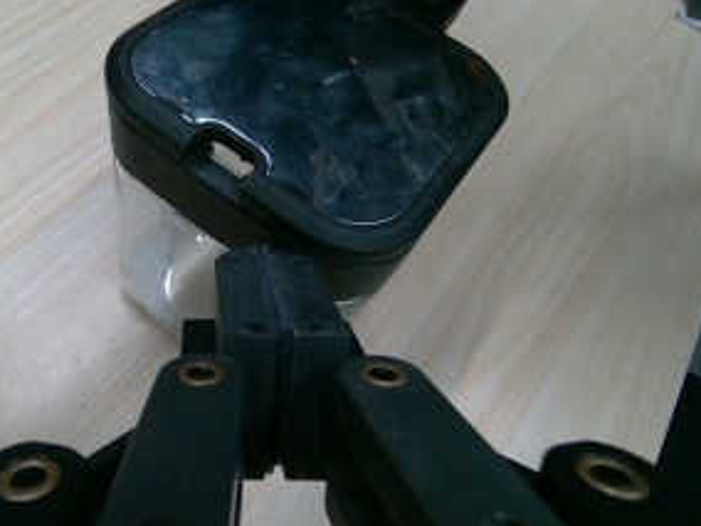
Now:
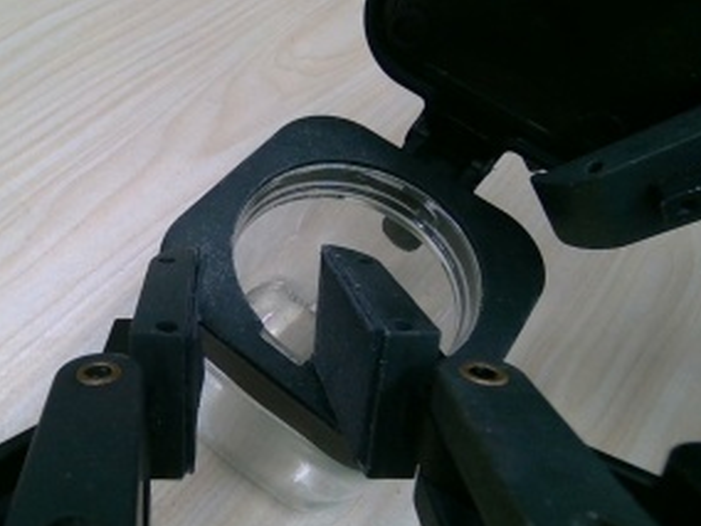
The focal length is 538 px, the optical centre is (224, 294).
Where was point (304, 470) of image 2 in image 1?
hidden
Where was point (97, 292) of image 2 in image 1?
[49, 188]
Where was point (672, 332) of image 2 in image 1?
[614, 229]
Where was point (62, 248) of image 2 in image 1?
[12, 146]
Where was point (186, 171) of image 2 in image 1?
hidden
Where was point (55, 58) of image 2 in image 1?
out of view
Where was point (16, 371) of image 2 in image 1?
out of view
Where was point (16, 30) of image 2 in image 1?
out of view
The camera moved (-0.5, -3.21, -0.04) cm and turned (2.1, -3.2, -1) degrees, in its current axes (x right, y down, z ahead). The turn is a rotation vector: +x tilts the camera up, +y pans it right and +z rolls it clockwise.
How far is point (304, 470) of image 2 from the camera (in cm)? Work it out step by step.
In image 1: hidden, so can't triangulate
Estimated depth ≈ 17.2 cm
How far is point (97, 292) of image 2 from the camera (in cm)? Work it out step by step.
In image 1: (49, 188)
Lens distortion: small
Without the rotation = (49, 188) rotated by (-2.1, 3.2, 1) degrees = (84, 207)
Parallax in y = 207 - 292 = -85 px
Pixels from centre = 207 - 294 = -87 px
Depth = (focal length * move down - pixels from centre * move ahead) / parallax = (538 * (-3.21) - (-87) * (-0.04)) / (-85) = (-1726.98 - 3.48) / (-85) = -1730.46 / (-85) = 20.4 cm
